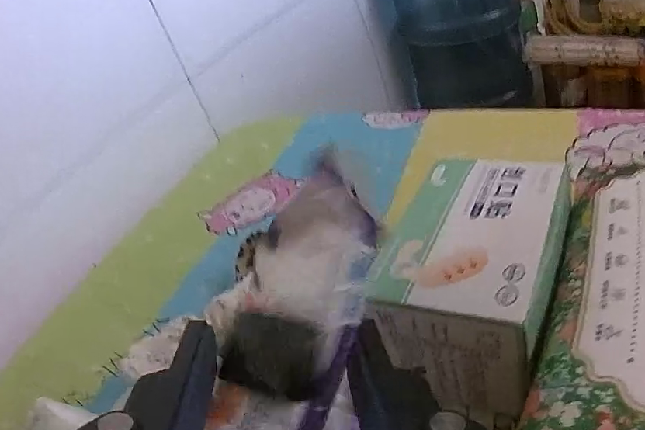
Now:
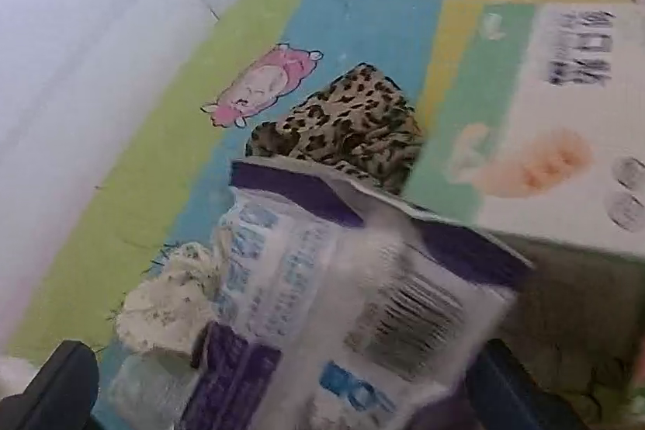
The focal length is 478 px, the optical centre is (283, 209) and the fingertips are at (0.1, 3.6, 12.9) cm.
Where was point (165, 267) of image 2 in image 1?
[160, 333]
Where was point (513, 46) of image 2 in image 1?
[450, 191]
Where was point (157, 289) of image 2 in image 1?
[158, 342]
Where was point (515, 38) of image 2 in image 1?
[452, 185]
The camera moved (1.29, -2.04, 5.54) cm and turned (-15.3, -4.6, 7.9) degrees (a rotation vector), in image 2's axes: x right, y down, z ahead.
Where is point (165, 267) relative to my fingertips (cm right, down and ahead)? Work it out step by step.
Match in image 1: (160, 333)
Lens distortion: too large to triangulate
Depth by eye ≈ 20.8 cm
Right of the camera ≈ -5.3 cm
Down from the camera ≈ 2.6 cm
From the fingertips = (right, down, depth) - fingertips = (-5.3, 2.6, 20.8) - (0.1, 3.6, 12.9) = (-5.4, -1.0, 7.9) cm
If I closed now, would that point be between the fingertips? no
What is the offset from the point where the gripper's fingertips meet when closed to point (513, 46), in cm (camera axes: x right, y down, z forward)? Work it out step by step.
Match in image 1: (450, 191)
Lens distortion: too large to triangulate
Depth by eye ≈ 12.3 cm
Right of the camera ≈ 6.8 cm
Down from the camera ≈ -4.8 cm
From the fingertips = (right, down, depth) - fingertips = (6.8, -4.8, 12.3) - (0.1, 3.6, 12.9) = (6.7, -8.4, -0.6) cm
If I closed now, would that point be between the fingertips? no
